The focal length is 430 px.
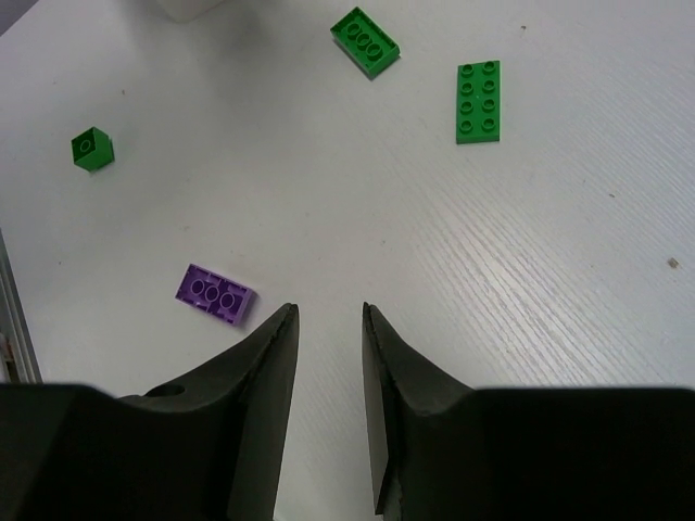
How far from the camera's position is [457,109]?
324 millimetres

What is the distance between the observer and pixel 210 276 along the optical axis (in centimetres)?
34.6

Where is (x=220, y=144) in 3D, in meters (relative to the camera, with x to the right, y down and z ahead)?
(-0.120, -0.116, 0.402)

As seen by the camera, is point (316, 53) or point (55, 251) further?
point (55, 251)

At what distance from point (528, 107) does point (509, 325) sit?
16.3 centimetres

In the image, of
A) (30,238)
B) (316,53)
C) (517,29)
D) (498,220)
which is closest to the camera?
(498,220)

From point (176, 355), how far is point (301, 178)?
0.609 ft

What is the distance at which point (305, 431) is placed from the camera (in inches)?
12.25

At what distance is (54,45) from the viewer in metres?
0.531

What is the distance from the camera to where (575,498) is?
0.097 ft

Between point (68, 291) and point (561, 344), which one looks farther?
point (68, 291)

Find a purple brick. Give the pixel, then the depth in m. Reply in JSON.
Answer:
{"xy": [216, 294], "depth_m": 0.340}

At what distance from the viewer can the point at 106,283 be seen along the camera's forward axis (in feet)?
1.339

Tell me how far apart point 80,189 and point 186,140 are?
137 mm

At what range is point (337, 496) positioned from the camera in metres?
0.293

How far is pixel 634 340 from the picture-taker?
0.259 meters

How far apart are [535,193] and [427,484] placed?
0.287 metres

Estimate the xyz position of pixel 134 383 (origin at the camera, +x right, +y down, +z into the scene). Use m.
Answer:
(-0.188, 0.103, 0.371)
